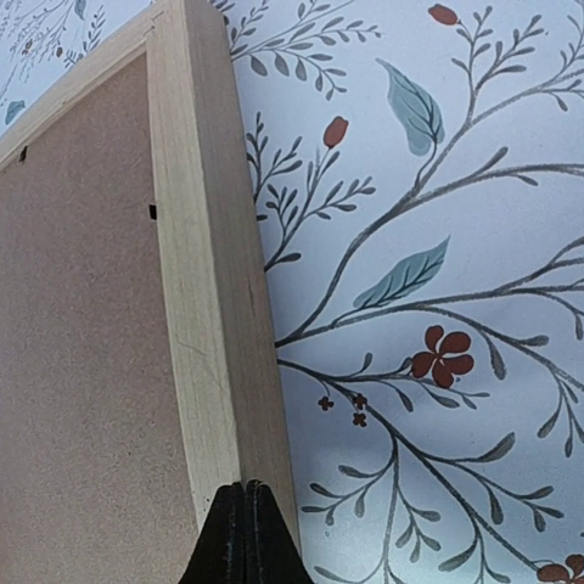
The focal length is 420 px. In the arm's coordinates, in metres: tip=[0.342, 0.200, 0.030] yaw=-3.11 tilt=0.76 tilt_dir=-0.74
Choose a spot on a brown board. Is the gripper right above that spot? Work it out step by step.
Brown board: at (104, 388)
Where the gripper would land: (290, 472)
Error right in the picture ≈ -0.067 m
Error up in the picture ≈ 0.021 m
Picture right, in the arm's axes = (cos(yaw), sin(yaw)) = (cos(-3.11), sin(-3.11)) = (-1.000, -0.032)
Picture up, in the arm's axes = (-sin(yaw), cos(yaw)) = (0.032, -1.000)
Move = error right × picture right + error up × picture up = -0.067 × (-1.000, -0.032) + 0.021 × (0.032, -1.000) = (0.068, -0.019) m
New position = tip + move = (0.342, 0.200) + (0.068, -0.019) = (0.410, 0.181) m
Distance to move = √(0.068² + (-0.019)²) = 0.071 m
Lined up (within 0.02 m)? 0.071 ≥ 0.02, so no
